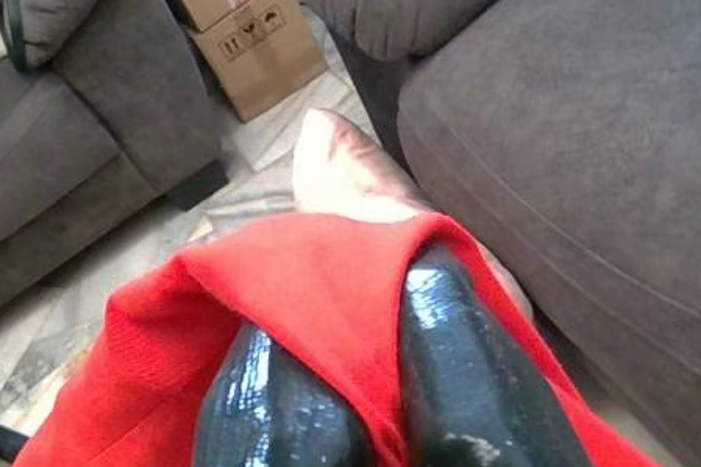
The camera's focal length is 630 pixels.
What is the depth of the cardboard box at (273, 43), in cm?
140.7
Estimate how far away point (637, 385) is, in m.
0.474
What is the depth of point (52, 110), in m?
1.109
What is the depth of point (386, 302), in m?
0.066
